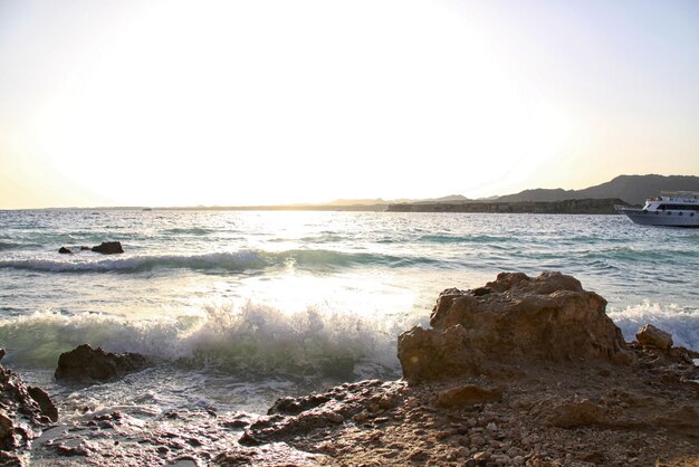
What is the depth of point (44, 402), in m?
4.555
